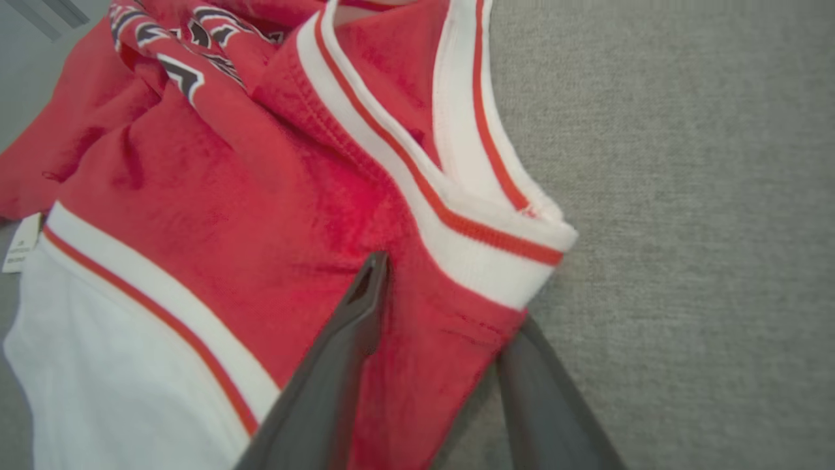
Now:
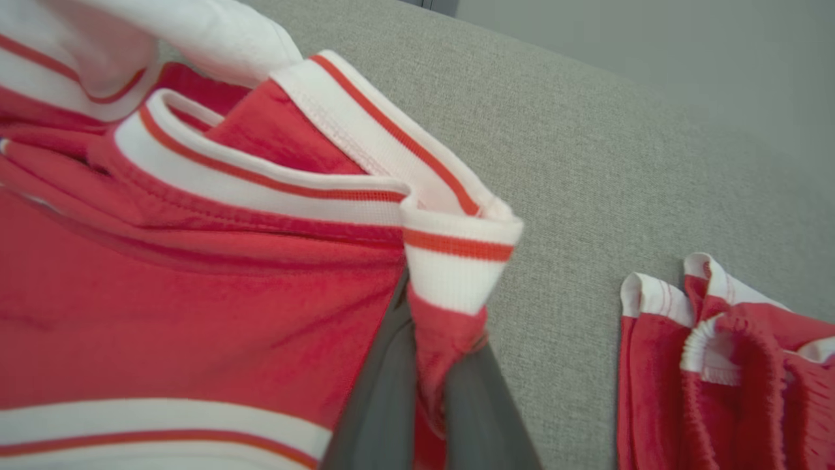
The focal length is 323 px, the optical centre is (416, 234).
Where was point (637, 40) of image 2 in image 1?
out of view
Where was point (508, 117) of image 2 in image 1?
out of view
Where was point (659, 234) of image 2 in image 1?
out of view
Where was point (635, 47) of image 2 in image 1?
out of view
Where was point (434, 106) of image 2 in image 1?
out of view
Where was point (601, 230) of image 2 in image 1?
out of view
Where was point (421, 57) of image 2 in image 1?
out of view
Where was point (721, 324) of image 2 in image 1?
out of view
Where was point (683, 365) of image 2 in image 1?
out of view
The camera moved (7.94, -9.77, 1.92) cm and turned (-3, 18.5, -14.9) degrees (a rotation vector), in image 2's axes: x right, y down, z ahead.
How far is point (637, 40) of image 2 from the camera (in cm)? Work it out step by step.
In image 1: out of view, so can't triangulate
Estimated depth: about 48.2 cm
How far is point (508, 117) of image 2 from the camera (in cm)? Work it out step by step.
In image 1: out of view, so can't triangulate
Estimated depth: about 19.2 cm
